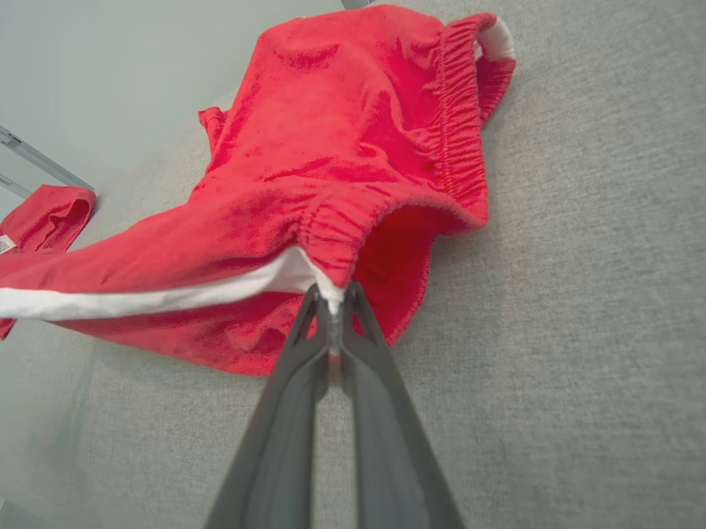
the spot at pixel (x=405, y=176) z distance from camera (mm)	176
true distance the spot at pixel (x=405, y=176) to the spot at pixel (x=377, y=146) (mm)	25
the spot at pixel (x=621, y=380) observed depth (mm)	114
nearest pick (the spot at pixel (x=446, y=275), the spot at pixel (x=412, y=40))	spot at pixel (x=446, y=275)
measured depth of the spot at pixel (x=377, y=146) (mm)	188
